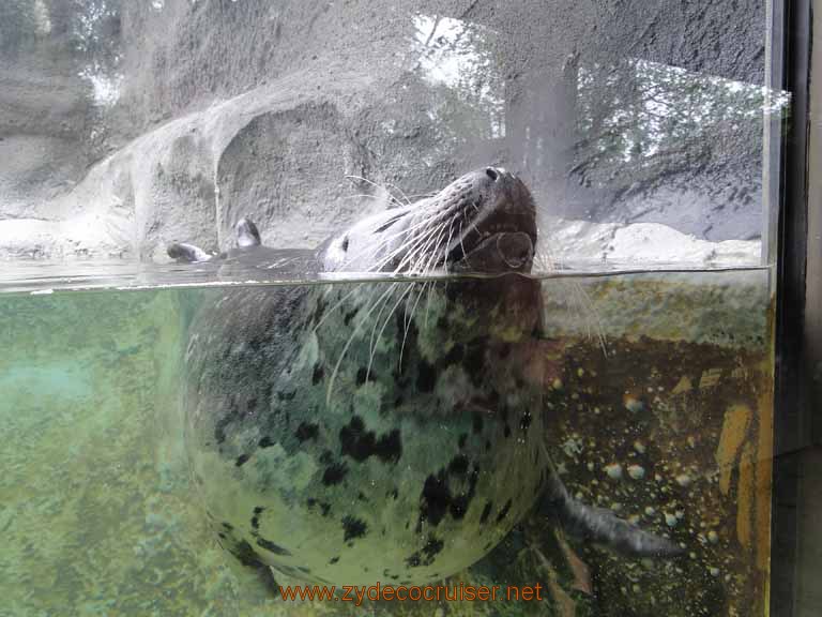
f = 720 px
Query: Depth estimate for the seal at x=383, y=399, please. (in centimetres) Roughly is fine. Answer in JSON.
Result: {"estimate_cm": 102}
